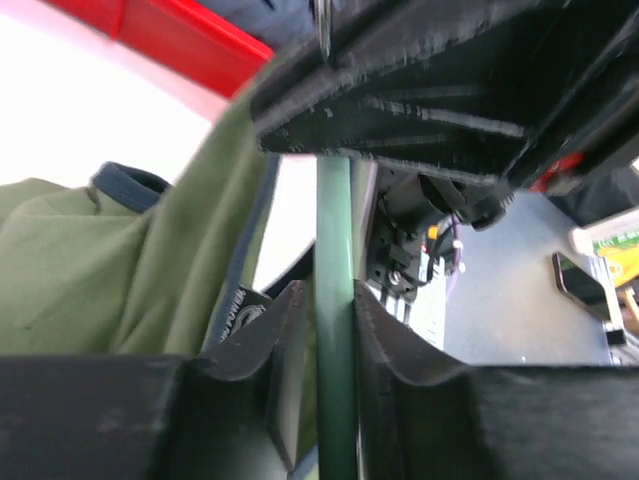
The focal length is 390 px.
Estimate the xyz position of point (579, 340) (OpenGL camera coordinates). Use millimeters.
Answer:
(388, -151, -586)

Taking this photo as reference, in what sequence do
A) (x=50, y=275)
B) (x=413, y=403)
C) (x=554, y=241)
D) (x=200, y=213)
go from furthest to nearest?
(x=554, y=241) > (x=200, y=213) > (x=50, y=275) > (x=413, y=403)

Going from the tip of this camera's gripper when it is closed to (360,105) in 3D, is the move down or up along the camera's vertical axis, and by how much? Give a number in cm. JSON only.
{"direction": "up", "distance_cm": 5.7}

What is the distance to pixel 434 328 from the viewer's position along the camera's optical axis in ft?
1.359

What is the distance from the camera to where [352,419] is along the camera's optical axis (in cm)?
10.3

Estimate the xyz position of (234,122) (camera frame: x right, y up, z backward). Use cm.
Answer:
(-4.6, 6.1, -20.0)

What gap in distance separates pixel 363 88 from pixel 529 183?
0.058 meters

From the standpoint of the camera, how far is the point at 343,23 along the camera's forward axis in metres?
0.100

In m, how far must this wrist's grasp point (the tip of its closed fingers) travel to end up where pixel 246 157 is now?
0.087

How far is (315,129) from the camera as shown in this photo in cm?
11.8

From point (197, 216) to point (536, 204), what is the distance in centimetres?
65.3

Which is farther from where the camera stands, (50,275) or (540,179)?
(50,275)

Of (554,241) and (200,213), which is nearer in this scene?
(200,213)

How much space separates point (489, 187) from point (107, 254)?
0.937ft

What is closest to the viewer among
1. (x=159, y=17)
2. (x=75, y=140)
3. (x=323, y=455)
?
(x=323, y=455)

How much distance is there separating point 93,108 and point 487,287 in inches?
18.31

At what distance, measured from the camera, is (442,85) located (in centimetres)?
10.6

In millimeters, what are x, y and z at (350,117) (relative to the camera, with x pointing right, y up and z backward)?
(8, 36, -114)

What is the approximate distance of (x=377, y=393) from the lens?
67 millimetres

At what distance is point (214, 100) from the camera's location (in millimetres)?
363

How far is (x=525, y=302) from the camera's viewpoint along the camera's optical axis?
0.537 meters

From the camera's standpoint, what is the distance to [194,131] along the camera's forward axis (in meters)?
0.337

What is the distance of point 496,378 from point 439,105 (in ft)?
0.308

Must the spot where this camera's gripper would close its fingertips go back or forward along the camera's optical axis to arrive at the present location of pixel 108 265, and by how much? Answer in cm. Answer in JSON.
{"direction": "forward", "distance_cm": 5.3}

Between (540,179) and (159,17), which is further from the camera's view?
(159,17)

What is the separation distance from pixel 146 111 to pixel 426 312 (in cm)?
32.9

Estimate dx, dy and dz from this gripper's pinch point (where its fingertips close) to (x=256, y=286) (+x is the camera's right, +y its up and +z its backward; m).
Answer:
(-0.056, -0.018, -0.166)
